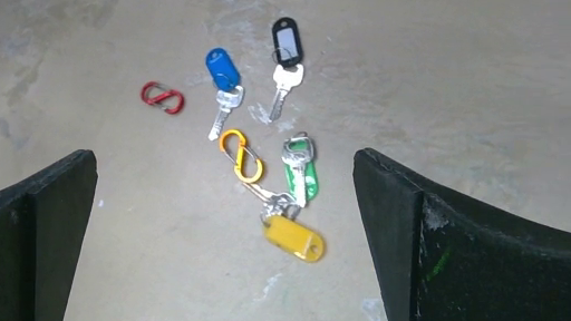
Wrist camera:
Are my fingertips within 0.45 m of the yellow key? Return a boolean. True
